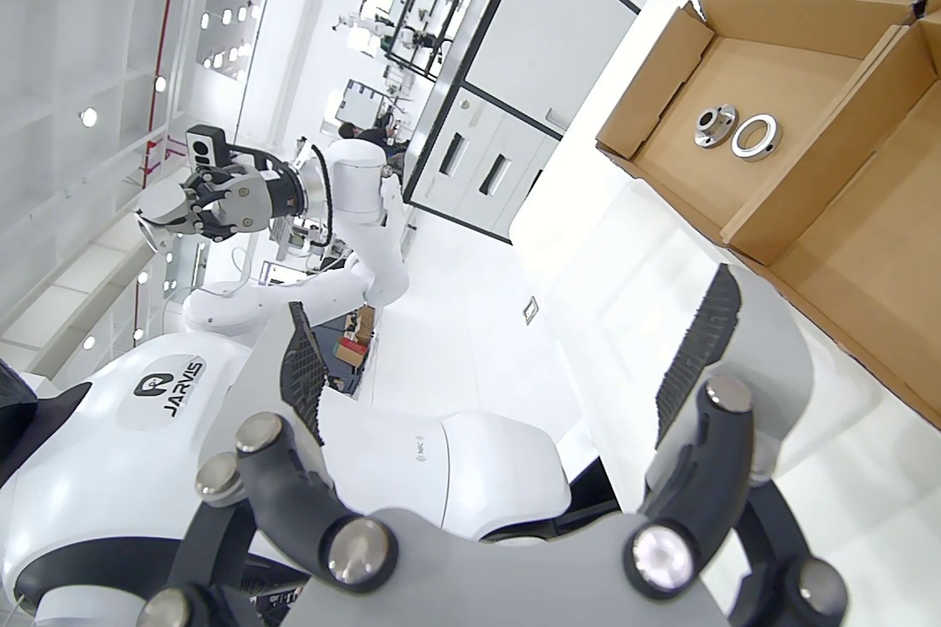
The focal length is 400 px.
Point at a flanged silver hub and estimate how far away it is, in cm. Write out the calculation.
Location: (716, 125)
Opposite edges: (700, 146), (727, 105)
Apparent size = sqrt((727 - 700)^2 + (146 - 105)^2) = 49 px
Actual size ≈ 5.7 cm
Depth = focal length * actual size / apparent size = 400 * 5.7 / 49 = 46.5 cm
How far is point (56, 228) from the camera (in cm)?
406.5
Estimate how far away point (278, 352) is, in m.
0.098
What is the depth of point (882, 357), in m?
0.276
